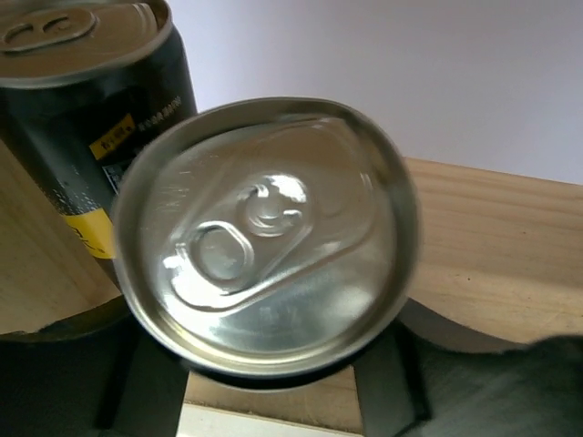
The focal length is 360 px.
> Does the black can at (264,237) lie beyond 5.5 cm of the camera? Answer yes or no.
yes
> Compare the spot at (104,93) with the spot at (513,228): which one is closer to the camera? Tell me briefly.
I'd say the spot at (104,93).
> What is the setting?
It is a light wooden surface in front of a plain pale wall.
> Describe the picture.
A close view from above shows the silver top of a can between dark gripper fingers, with a black and yellow can beside it on the left.
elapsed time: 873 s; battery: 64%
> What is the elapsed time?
The elapsed time is 873 s.
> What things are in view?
Two drink cans, a wooden surface, a pale wall and dark gripper fingers are in view.
